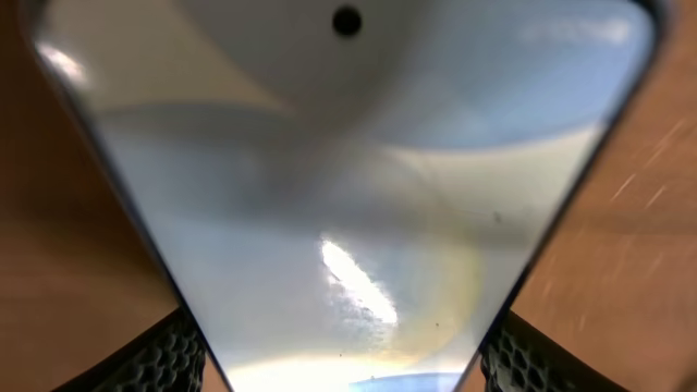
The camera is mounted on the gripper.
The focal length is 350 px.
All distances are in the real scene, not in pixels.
Distance from pixel (x=588, y=262) to pixel (x=31, y=271)? A rough figure will do. Tell me briefly.
=> The estimated distance from pixel (x=588, y=262) to pixel (x=31, y=271) is 0.15 m.
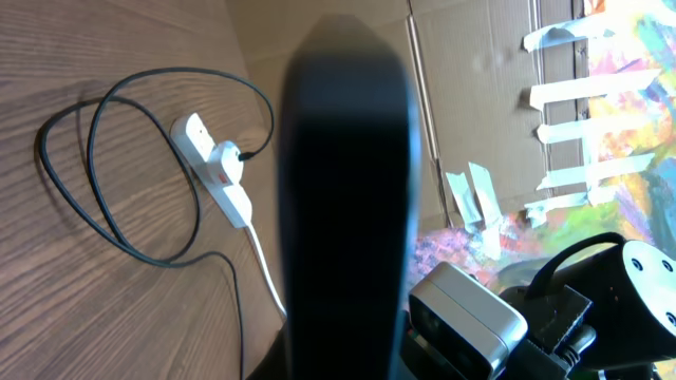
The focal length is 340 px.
Distance from pixel (x=21, y=166) to pixel (x=401, y=46)? A rough figure will do. Tell me briefly.
=> The estimated distance from pixel (x=21, y=166) to pixel (x=401, y=46) is 0.83 m.
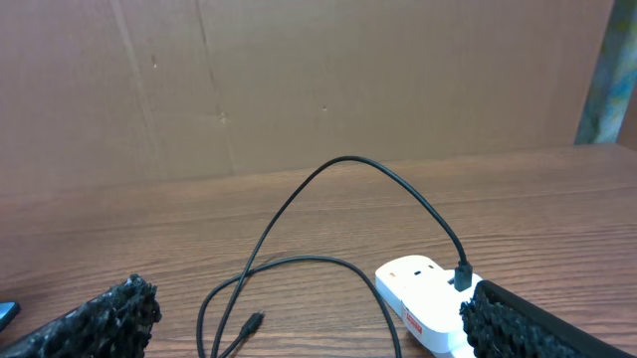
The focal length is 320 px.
Distance from pixel (x=463, y=19) to pixel (x=151, y=27)? A rough figure will do. Tell me briefly.
=> The estimated distance from pixel (x=463, y=19) to pixel (x=151, y=27) is 0.52 m.
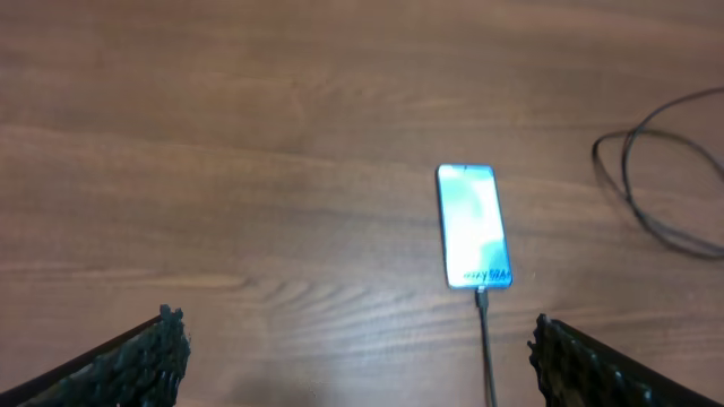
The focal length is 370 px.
Distance from pixel (x=615, y=200) to pixel (x=336, y=94)? A rough figure will do. Tell me briefly.
=> The estimated distance from pixel (x=615, y=200) to pixel (x=336, y=94) is 0.41 m.
